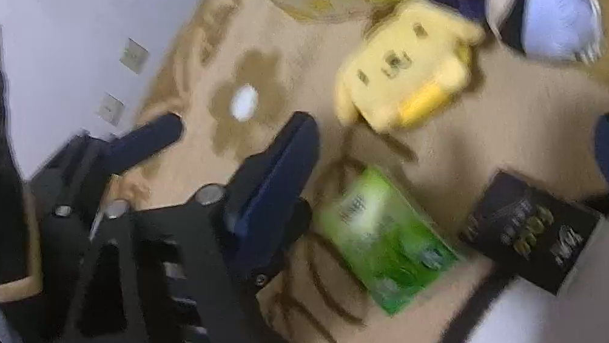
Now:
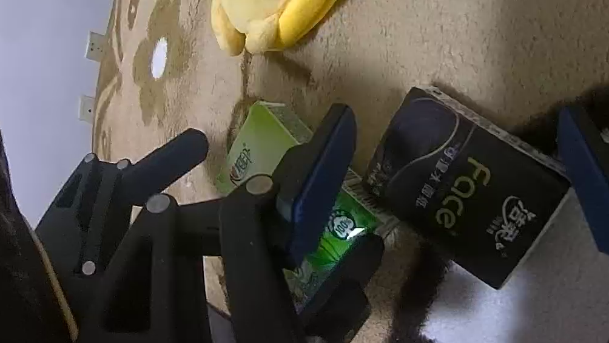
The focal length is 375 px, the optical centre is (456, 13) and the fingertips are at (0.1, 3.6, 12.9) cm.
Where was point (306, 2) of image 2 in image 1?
[428, 103]
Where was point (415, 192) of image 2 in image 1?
[499, 233]
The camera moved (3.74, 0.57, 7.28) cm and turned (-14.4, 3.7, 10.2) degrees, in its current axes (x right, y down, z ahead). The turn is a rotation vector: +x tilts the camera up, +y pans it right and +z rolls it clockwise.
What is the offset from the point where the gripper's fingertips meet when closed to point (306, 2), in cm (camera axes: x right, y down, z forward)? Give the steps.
Same point in image 1: (428, 103)
Lens distortion: too large to triangulate
Estimated depth ≈ 15.2 cm
Right of the camera ≈ -6.5 cm
Down from the camera ≈ -0.5 cm
Offset = (right, down, depth) − fingertips = (-6.5, -0.5, 15.2) − (0.1, 3.6, 12.9) = (-6.6, -4.1, 2.3) cm
Would closing now pinch that exact spot? no
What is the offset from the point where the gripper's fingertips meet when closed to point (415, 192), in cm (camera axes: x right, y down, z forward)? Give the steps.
Same point in image 1: (499, 233)
Lens distortion: too large to triangulate
Estimated depth ≈ 11.3 cm
Right of the camera ≈ -1.4 cm
Down from the camera ≈ 5.9 cm
Offset = (right, down, depth) − fingertips = (-1.4, 5.9, 11.3) − (0.1, 3.6, 12.9) = (-1.5, 2.3, -1.6) cm
Would closing now pinch that exact spot? maybe
